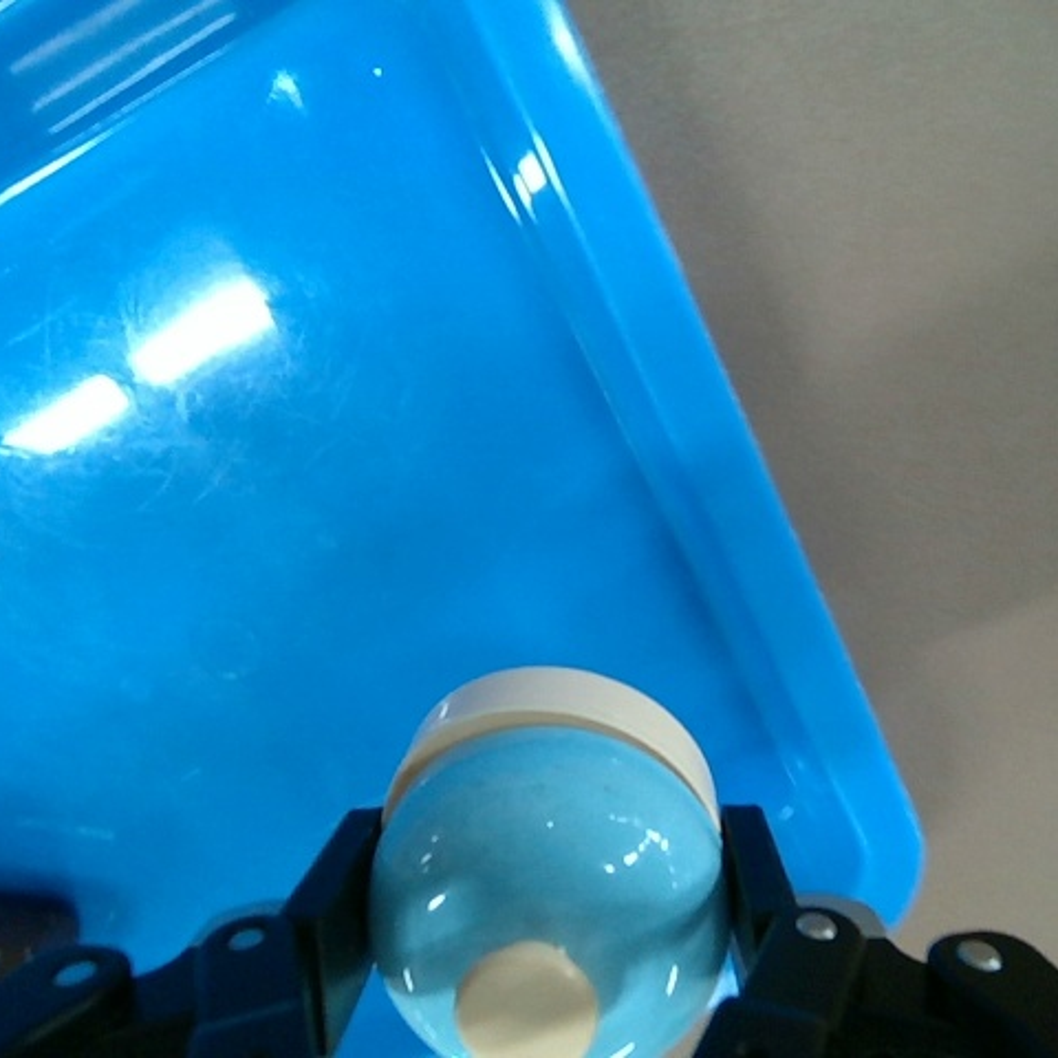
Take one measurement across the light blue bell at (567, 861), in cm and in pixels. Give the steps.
Actual size ≈ 5.4 cm
Opposite edges: (373, 861), (721, 861)
Size in pixels = 721 − 373 = 348 px
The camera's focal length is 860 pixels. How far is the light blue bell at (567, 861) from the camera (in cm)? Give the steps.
Depth = focal length × actual size ÷ size in pixels = 860 × 5.4 ÷ 348 = 13.3 cm
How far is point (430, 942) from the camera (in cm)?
12.3
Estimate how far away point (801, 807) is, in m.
0.22
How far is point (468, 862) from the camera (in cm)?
12.4
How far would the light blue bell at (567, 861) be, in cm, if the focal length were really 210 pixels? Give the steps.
Depth = focal length × actual size ÷ size in pixels = 210 × 5.4 ÷ 348 = 3.3 cm
